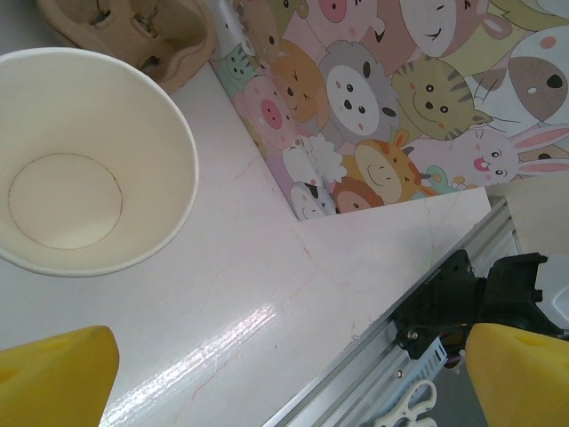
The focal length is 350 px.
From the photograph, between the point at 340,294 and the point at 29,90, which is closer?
the point at 29,90

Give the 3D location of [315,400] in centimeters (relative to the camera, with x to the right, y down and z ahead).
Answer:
(3.1, 19.0, 35.3)

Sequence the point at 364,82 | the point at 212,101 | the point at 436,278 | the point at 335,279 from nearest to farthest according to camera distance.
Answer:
the point at 364,82 < the point at 212,101 < the point at 335,279 < the point at 436,278

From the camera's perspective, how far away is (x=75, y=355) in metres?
0.078

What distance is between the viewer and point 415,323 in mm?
448

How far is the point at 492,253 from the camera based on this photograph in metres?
0.620

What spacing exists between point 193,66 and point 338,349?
1.022ft

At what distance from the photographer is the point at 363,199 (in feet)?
0.934

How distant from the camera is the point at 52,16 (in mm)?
213

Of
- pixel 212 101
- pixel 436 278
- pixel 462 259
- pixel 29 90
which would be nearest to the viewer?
pixel 29 90

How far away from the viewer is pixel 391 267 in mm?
448

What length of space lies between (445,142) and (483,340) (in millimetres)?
149

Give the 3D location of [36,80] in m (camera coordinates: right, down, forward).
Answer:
(-0.099, -0.053, 0.138)

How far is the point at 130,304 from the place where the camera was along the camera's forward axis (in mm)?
265

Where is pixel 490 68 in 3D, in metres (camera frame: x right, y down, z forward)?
(0.101, -0.071, 0.171)

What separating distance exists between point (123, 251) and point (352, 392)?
32.3cm

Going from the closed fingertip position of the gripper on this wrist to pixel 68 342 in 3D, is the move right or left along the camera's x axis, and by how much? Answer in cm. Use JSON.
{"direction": "left", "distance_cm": 5.2}

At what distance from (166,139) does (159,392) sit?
0.674 feet

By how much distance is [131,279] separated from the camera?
268 millimetres

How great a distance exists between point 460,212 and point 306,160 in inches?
14.76

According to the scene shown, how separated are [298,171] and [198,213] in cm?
9.8

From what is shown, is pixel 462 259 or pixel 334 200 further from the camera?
pixel 462 259

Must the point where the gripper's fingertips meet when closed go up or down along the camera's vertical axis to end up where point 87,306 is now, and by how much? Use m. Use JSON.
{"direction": "down", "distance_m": 0.032}

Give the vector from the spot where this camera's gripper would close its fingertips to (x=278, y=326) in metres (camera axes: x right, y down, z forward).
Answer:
(-0.008, 0.075, 0.246)

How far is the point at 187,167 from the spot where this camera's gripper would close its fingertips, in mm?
99

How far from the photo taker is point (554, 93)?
15.9cm

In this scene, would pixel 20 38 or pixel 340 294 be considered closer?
pixel 20 38
